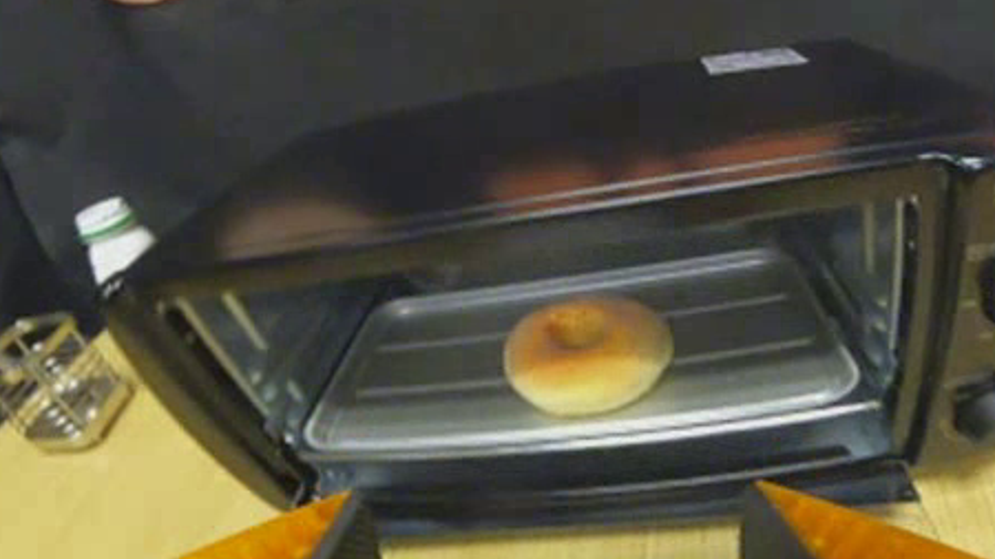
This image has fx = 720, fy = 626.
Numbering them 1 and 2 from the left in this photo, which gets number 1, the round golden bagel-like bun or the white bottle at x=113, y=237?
the white bottle
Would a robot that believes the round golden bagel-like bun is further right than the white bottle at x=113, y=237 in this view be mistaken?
no
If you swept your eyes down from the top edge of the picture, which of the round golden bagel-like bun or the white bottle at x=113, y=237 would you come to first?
the white bottle
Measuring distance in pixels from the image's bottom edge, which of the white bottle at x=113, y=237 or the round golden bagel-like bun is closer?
the round golden bagel-like bun
